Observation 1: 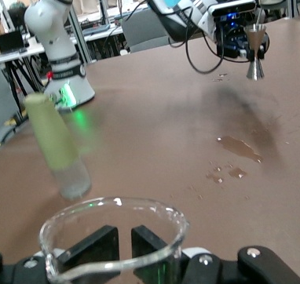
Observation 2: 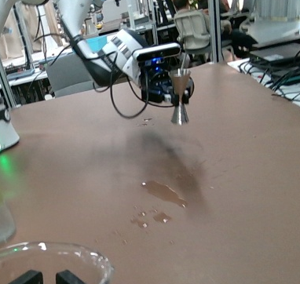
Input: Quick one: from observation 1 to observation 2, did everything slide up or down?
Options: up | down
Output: down
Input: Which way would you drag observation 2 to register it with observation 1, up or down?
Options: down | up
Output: up
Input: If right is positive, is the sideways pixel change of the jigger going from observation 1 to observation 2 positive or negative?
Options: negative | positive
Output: negative
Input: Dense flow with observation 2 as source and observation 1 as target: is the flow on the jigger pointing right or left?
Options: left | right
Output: right
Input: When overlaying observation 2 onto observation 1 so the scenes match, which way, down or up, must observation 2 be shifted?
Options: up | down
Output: up
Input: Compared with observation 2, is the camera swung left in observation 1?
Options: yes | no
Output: yes
